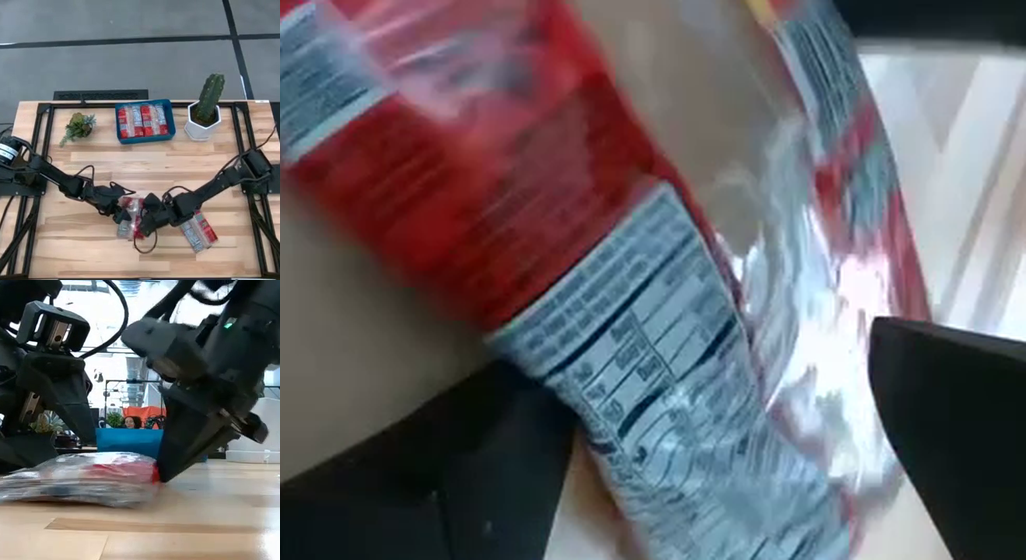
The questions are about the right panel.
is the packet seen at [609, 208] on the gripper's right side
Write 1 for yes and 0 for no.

0

